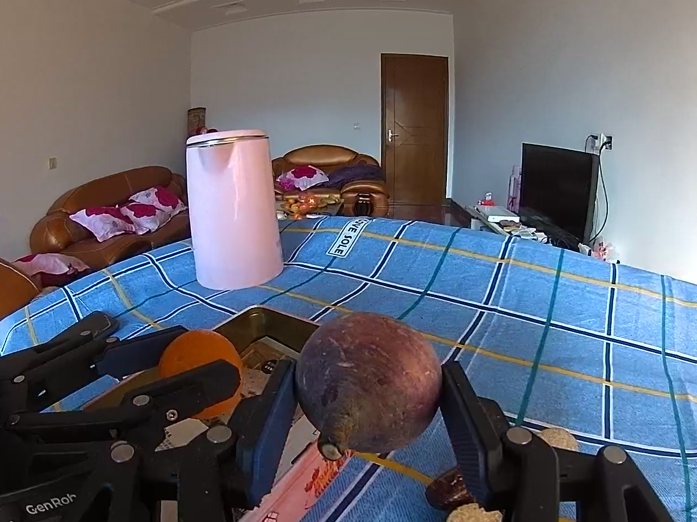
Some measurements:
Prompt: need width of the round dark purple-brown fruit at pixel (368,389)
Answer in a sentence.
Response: That'd be about 4.6 cm.

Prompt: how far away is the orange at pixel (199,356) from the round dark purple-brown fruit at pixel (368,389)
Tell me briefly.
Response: Roughly 9.4 cm.

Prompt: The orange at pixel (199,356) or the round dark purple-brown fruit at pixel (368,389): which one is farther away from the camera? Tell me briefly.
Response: The orange, by depth.

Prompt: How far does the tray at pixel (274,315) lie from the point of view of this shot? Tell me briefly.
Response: 30.8 cm.

